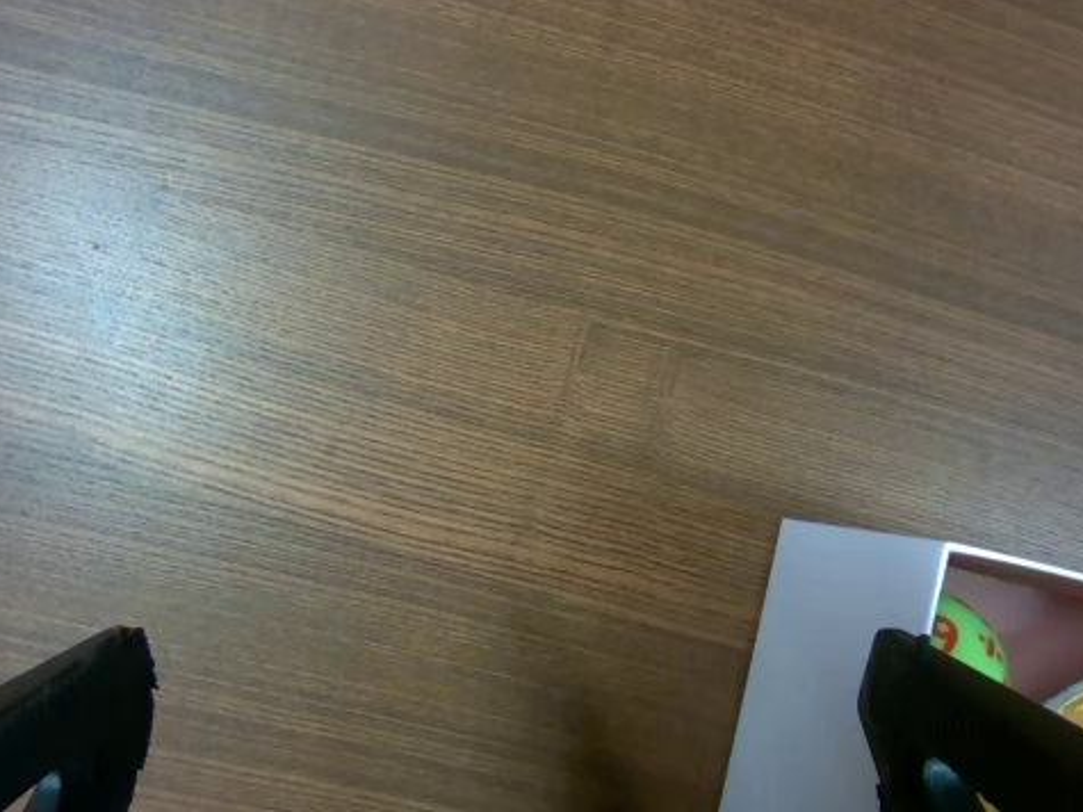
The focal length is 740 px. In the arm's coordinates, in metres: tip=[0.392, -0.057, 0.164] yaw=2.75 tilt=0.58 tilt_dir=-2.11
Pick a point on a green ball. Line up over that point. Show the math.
Green ball: at (963, 637)
Going straight down, the gripper lands at: (462, 553)
Offset right in the picture ~ 0.149 m
Offset up in the picture ~ -0.020 m
Picture right, in the arm's axes = (cos(yaw), sin(yaw)) = (cos(2.75), sin(2.75)) = (-0.924, 0.382)
Picture up, in the arm's axes = (-sin(yaw), cos(yaw)) = (-0.382, -0.924)
Move = offset right * picture right + offset up * picture up = 0.149 * (-0.924, 0.382) + (-0.020) * (-0.382, -0.924) = (-0.130, 0.075) m
New position = tip + move = (0.392, -0.057) + (-0.130, 0.075) = (0.262, 0.018) m
Length of the move = sqrt((-0.130)**2 + 0.075**2) = 0.150 m
Already lined up (within 0.02 m)? 0.150 >= 0.02, so no
